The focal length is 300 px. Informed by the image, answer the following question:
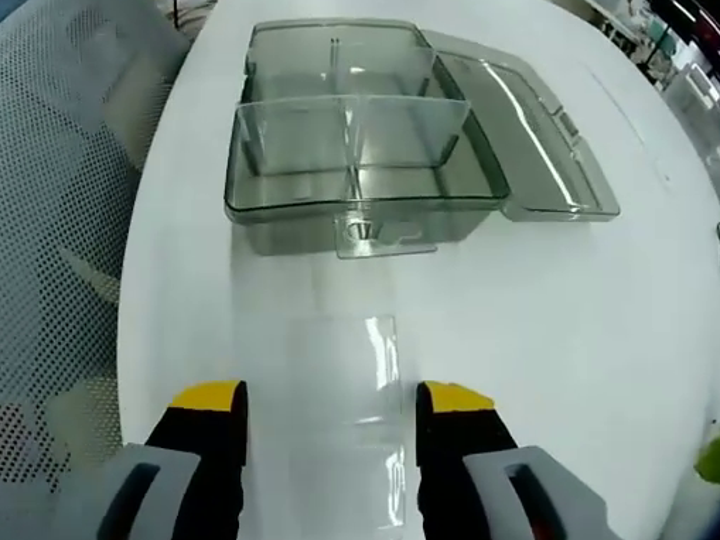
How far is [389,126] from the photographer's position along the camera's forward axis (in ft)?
0.45

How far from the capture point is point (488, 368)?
13.5 cm

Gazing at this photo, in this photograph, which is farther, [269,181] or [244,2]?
[244,2]

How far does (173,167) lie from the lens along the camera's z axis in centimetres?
15.3

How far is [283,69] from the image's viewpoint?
18.6cm

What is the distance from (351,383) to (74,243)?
18.9 cm

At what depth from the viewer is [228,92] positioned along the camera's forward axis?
0.18m

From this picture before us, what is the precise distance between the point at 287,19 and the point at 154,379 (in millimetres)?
343

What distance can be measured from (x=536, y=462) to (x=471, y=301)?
0.10m

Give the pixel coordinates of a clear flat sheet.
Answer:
[347,373]

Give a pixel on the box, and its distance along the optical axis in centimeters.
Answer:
(347, 175), 16.1 centimeters

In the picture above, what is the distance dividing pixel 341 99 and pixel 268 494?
0.593 ft

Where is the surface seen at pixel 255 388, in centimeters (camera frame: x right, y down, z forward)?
(-4.5, 5.3, 12.0)

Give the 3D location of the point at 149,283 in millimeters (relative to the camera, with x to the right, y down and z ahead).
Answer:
(-109, 9, 128)

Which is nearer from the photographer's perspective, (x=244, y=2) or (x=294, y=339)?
(x=294, y=339)

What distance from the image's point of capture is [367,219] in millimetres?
107

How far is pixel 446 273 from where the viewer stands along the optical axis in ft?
0.49

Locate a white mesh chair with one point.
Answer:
(4, 259)

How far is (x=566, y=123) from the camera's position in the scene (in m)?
0.17
